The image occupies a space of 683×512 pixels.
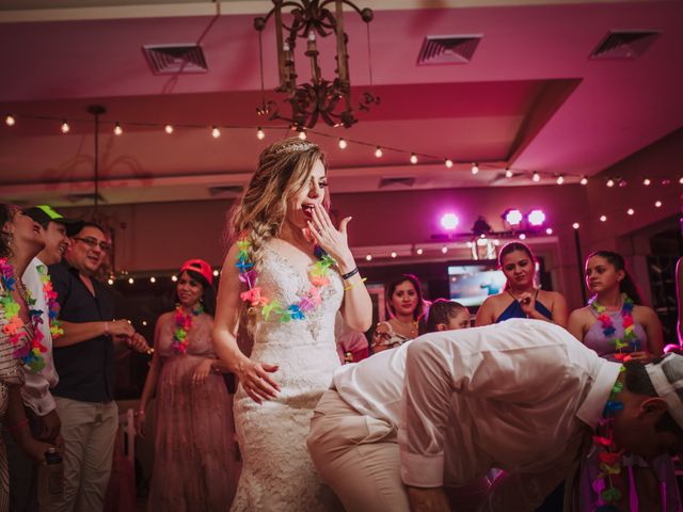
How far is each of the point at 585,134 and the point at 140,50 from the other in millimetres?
4255

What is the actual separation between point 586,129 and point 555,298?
2627 mm

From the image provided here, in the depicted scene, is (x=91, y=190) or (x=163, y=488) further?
(x=91, y=190)

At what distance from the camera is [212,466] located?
4.05 m

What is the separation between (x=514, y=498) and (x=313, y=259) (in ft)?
2.98

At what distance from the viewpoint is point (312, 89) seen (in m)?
3.32

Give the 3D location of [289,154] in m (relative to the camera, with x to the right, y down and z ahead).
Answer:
(-0.17, -0.33, 2.01)

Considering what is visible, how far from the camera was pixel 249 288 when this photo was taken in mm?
1922

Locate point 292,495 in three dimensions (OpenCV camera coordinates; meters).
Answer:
(-0.13, 0.63, 1.66)

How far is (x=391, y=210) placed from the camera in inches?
318

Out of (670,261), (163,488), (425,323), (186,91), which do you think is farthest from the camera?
(670,261)

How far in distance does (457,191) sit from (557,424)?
690 cm

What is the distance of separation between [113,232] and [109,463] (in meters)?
5.06

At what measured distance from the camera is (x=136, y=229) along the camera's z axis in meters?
7.95

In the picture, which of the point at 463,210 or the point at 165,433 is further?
the point at 463,210

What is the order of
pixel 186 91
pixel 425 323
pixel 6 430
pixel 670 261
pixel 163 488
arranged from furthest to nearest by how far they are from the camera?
pixel 670 261 → pixel 186 91 → pixel 163 488 → pixel 425 323 → pixel 6 430

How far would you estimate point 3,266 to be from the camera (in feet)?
7.14

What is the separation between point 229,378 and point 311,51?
11.8ft

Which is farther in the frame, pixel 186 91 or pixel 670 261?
pixel 670 261

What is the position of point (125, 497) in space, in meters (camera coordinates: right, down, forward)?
(-1.41, 1.57, 4.10)

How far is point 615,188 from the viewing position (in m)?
7.41

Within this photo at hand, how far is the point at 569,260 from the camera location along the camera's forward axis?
8078 mm

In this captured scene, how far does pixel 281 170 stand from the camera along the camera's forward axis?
2.00m
